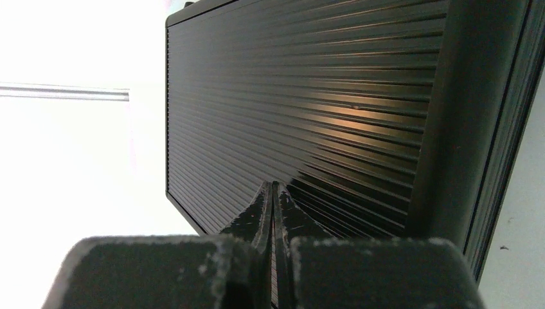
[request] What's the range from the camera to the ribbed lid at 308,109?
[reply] 13.1 cm
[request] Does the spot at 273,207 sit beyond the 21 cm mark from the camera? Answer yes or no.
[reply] No
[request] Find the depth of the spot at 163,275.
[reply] 3.1 cm
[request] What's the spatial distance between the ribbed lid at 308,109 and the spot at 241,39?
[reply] 7.9 cm
